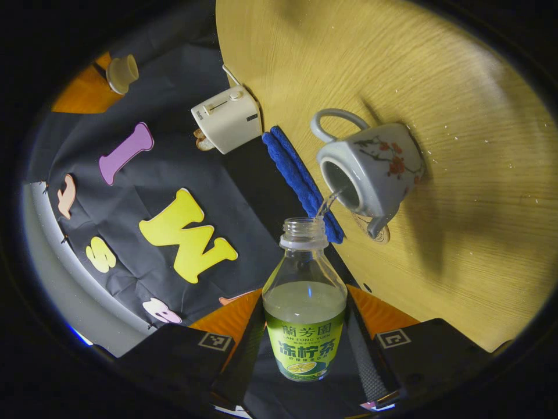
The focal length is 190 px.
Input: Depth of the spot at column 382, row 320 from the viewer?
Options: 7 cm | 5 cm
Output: 7 cm
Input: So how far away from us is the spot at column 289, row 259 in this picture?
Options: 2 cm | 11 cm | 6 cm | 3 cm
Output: 11 cm
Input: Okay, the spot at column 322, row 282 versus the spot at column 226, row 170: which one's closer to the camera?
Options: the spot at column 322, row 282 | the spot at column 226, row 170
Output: the spot at column 322, row 282
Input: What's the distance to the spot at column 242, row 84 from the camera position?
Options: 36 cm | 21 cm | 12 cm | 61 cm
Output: 36 cm
